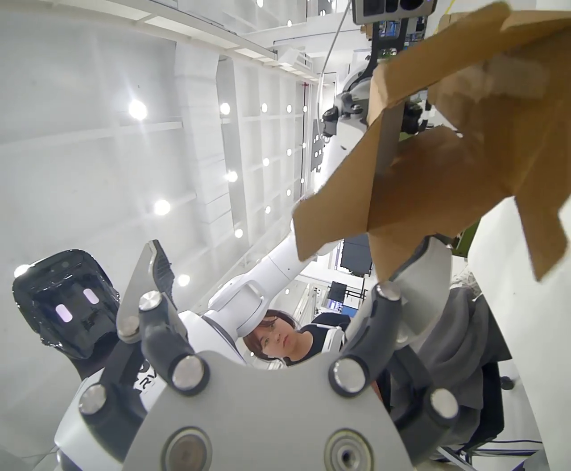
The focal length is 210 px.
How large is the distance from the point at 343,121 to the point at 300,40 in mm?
4830

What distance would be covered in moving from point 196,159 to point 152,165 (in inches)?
30.70

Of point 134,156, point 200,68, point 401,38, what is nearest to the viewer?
point 401,38

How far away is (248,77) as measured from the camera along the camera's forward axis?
4394 millimetres

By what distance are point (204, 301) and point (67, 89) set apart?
4.149 m

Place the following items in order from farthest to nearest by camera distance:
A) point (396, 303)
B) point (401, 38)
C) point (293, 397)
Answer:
point (401, 38), point (396, 303), point (293, 397)

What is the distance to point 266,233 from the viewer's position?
5762 millimetres

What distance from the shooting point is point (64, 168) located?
2.562 meters

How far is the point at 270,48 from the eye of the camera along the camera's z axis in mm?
4032

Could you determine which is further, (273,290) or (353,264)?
(353,264)

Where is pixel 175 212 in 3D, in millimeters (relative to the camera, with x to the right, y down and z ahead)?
(-2037, -183, 3956)

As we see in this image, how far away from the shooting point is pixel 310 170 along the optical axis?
20.814 ft

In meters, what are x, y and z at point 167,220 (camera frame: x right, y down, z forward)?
(-2.153, -0.046, 3.849)

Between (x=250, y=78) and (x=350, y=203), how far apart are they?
5.357 metres

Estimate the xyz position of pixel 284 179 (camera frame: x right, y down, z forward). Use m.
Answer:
(0.027, -1.227, 6.039)

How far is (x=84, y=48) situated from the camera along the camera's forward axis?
2413 mm

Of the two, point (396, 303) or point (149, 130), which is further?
point (149, 130)

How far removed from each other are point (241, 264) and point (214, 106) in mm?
3485

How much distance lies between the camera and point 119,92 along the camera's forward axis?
2936 mm

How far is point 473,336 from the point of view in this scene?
427mm

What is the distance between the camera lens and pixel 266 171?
211.85 inches

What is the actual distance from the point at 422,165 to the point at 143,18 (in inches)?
164.18

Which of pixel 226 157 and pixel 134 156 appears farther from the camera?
pixel 226 157
